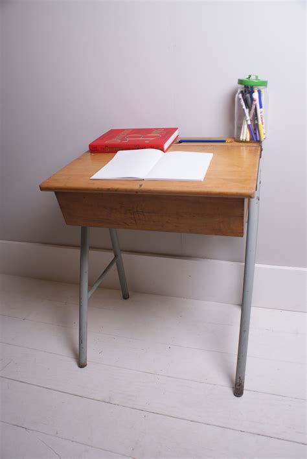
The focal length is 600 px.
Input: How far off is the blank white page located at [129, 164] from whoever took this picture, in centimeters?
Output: That's 172.8 cm.
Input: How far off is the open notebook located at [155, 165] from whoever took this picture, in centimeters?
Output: That's 172.0 cm.
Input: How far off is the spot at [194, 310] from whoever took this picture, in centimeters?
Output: That's 222.1 cm.
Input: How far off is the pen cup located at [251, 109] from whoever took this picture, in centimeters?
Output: That's 184.9 cm.
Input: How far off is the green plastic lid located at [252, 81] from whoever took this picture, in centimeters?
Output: That's 181.3 cm.
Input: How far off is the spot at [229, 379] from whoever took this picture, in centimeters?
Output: That's 188.6 cm.
